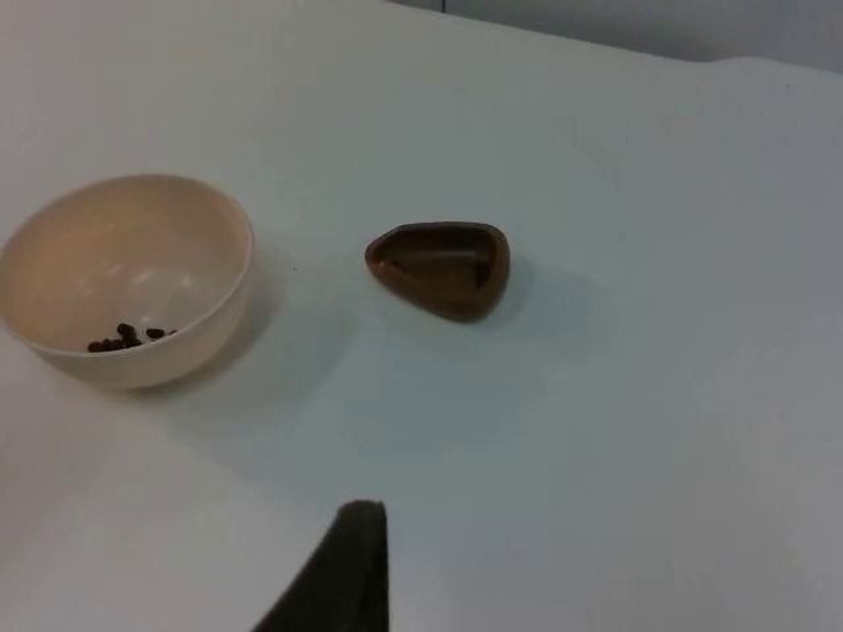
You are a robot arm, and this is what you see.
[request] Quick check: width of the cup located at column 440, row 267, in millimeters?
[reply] 88
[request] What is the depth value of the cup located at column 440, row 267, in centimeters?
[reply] 52.5
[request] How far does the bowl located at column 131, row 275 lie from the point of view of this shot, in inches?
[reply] 20.4
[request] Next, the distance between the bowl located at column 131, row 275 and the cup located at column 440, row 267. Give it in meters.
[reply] 0.199
